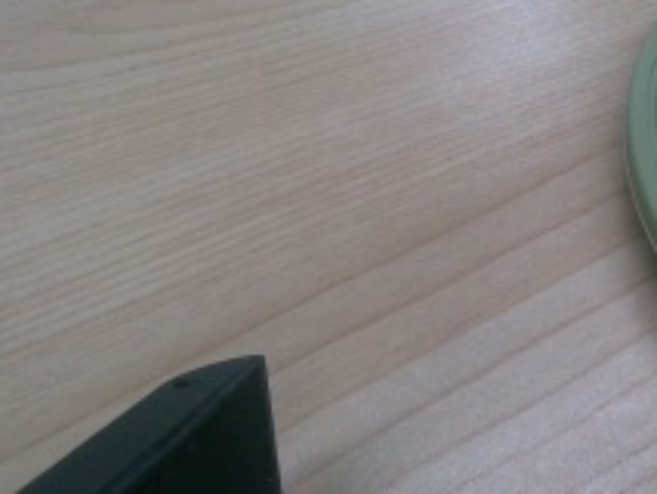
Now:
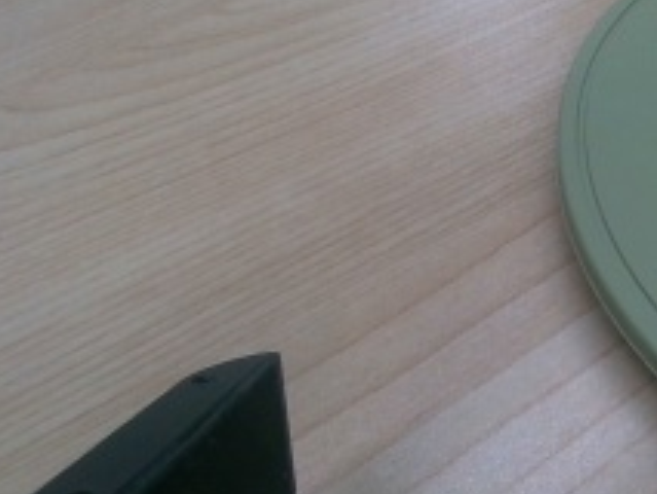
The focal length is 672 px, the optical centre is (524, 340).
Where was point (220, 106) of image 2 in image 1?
[279, 40]
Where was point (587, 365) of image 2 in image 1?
[622, 293]
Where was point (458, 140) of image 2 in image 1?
[507, 84]
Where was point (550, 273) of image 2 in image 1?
[593, 206]
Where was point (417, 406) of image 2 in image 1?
[458, 317]
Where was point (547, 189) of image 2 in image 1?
[592, 133]
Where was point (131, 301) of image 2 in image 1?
[182, 205]
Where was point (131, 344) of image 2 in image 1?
[179, 243]
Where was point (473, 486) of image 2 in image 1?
[510, 393]
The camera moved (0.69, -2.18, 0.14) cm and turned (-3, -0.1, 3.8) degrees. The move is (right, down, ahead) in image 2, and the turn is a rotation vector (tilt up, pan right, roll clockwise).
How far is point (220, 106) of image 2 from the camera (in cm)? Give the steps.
Match in image 1: (279, 40)
Lens distortion: small
With the camera's turn undone = (279, 40) rotated by (3, 0.1, -3.8) degrees = (253, 14)
Disparity in y = 14 - 106 = -92 px
Pixels from centre = 14 - 340 = -326 px
Depth = (focal length × move down - pixels from centre × move ahead) / disparity = (672 × (-2.18) - (-326) × 0.14) / (-92) = (-1464.96 - (-45.64)) / (-92) = -1419.32 / (-92) = 15.4 cm
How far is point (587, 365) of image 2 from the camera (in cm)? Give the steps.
Match in image 1: (622, 293)
Lens distortion: small
With the camera's turn undone = (622, 293) rotated by (3, 0.1, -3.8) degrees = (619, 251)
Disparity in y = 251 - 365 = -114 px
Pixels from centre = 251 - 340 = -89 px
Depth = (focal length × move down - pixels from centre × move ahead) / disparity = (672 × (-2.18) - (-89) × 0.14) / (-114) = (-1464.96 - (-12.46)) / (-114) = -1452.5 / (-114) = 12.7 cm
